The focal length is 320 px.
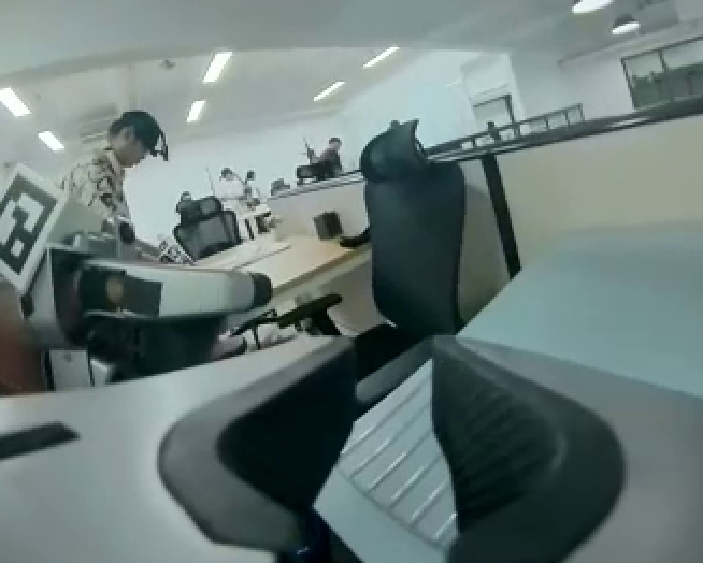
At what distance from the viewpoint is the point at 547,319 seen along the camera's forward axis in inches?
19.06

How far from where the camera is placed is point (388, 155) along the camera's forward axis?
0.94 metres

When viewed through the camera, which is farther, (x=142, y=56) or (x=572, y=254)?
(x=142, y=56)

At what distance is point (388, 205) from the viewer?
1049 millimetres

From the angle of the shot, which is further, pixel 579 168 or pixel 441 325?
pixel 441 325

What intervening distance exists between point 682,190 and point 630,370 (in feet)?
1.54

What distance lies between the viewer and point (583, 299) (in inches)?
18.82

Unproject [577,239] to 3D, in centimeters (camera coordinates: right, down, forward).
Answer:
(52.8, -7.0, 65.9)

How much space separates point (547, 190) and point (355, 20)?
8.756ft

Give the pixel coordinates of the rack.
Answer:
[411, 480]

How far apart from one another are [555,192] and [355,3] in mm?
2694

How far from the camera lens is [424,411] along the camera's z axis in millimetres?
423

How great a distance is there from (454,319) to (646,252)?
50.7cm

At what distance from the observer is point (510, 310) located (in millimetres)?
546

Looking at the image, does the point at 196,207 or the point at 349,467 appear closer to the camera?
the point at 349,467

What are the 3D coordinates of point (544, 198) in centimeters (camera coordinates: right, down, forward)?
(50.5, -19.2, 73.8)

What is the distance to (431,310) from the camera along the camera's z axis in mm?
957

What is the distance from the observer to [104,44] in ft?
4.47
